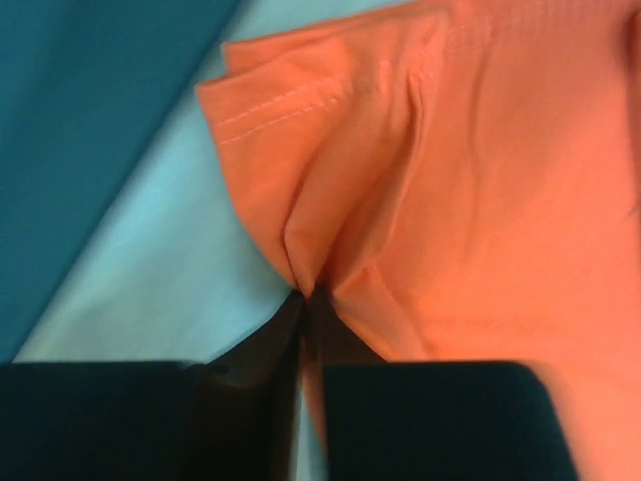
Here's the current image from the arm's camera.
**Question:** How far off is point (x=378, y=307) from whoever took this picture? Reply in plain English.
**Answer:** Point (x=378, y=307) has a depth from the camera of 141 millimetres.

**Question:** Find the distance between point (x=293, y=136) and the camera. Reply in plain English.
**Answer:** Point (x=293, y=136) sits 125 millimetres from the camera.

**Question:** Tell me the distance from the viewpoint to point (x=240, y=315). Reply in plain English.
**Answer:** Point (x=240, y=315) sits 150 millimetres from the camera.

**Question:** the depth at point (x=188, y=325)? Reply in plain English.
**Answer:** Along the camera's viewing axis, point (x=188, y=325) is 151 millimetres out.

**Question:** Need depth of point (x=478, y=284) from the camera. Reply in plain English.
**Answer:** Point (x=478, y=284) lies at roughly 144 millimetres from the camera.

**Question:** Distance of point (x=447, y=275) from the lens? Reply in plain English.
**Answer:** Looking through the camera, point (x=447, y=275) is about 141 millimetres away.

